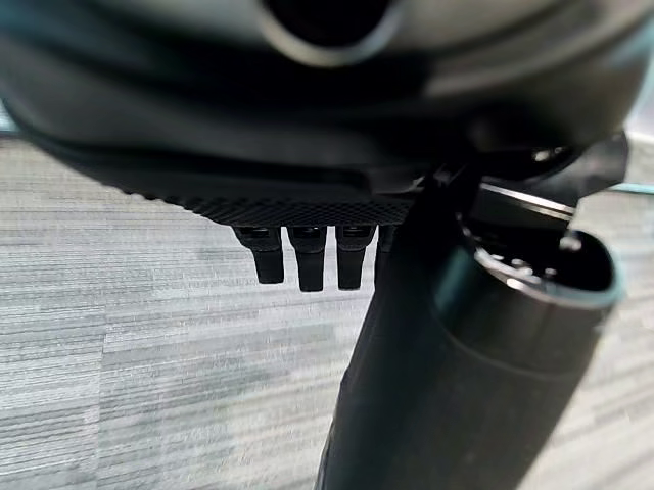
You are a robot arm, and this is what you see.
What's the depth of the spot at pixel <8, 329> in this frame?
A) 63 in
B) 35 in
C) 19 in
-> C) 19 in
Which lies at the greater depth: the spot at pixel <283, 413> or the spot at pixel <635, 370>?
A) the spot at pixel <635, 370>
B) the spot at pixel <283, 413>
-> A) the spot at pixel <635, 370>
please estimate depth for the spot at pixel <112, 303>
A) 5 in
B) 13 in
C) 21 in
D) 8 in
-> C) 21 in
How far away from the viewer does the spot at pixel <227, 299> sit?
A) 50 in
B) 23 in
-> B) 23 in
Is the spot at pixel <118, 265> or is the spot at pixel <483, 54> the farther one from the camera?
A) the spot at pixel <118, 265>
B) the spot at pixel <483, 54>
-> A) the spot at pixel <118, 265>
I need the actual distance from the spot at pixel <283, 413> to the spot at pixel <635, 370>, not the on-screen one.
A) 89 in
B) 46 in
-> B) 46 in
